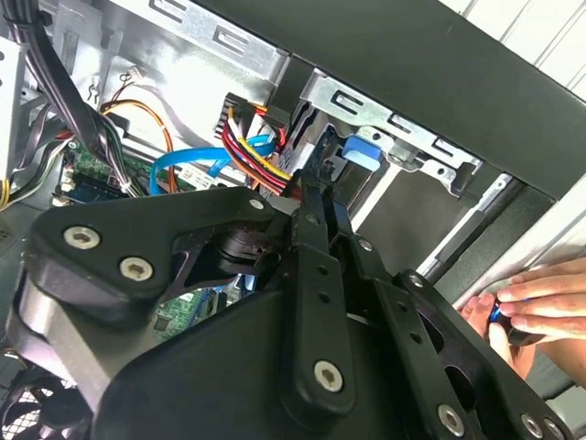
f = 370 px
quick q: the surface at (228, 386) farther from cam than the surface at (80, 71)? No.
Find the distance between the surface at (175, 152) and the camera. 194 mm.
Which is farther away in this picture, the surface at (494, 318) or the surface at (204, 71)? The surface at (494, 318).
